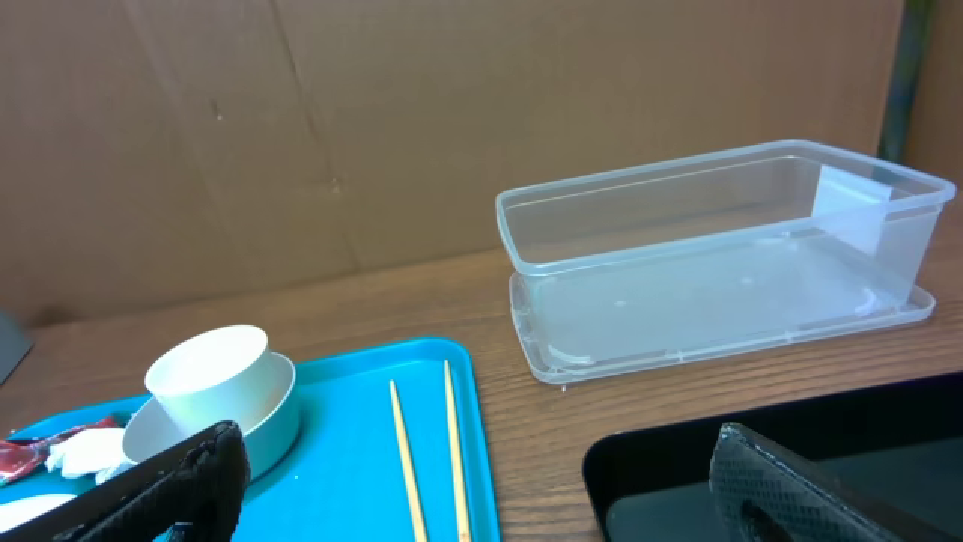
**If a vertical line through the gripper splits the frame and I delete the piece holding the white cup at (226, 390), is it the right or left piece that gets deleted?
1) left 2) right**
1

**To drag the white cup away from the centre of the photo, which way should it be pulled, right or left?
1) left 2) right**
1

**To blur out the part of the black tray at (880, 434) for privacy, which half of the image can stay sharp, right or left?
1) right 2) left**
2

